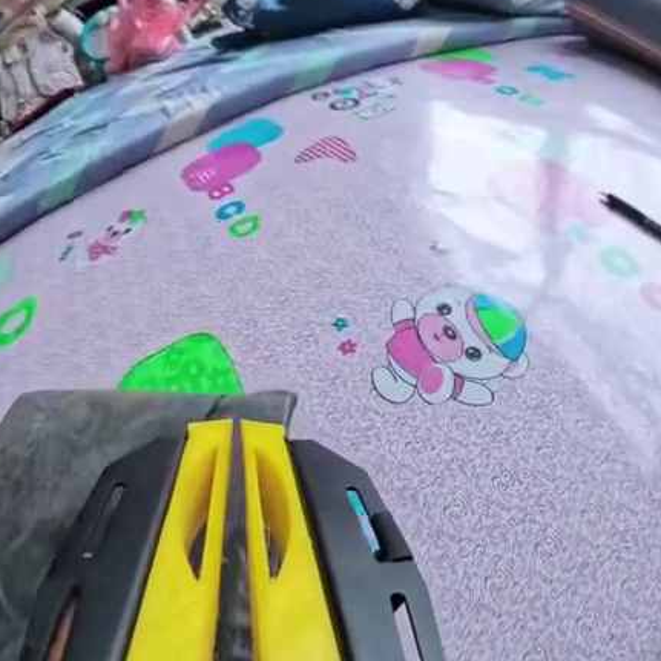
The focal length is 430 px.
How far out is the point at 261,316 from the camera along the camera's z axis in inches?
16.57

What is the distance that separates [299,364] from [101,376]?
0.216m

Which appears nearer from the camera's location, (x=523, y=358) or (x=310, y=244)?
(x=523, y=358)

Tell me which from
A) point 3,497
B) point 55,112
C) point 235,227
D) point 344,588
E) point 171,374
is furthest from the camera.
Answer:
point 55,112

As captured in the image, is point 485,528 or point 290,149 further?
point 290,149

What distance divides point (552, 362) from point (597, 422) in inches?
2.36

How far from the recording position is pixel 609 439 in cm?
28.6

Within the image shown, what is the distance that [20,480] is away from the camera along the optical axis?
265mm

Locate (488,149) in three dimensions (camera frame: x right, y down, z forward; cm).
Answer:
(21.8, -24.7, 56.2)

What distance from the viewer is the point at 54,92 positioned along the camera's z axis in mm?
1391

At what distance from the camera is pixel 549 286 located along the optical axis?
1.276 ft

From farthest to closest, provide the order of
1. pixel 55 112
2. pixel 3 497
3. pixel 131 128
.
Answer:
pixel 55 112
pixel 131 128
pixel 3 497

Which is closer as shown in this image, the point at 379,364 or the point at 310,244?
the point at 379,364

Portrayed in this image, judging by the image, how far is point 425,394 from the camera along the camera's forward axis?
33.4 cm

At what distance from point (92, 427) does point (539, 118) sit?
729 millimetres

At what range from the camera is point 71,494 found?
260mm

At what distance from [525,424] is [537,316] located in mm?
107

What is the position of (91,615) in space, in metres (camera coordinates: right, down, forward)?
(-0.038, 0.046, 0.052)

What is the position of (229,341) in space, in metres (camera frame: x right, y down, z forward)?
(-0.096, 0.009, 0.407)

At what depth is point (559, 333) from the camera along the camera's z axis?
353mm

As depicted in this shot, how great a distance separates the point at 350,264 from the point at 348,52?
63.3 centimetres

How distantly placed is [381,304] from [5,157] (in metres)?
1.338

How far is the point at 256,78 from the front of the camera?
0.804 metres
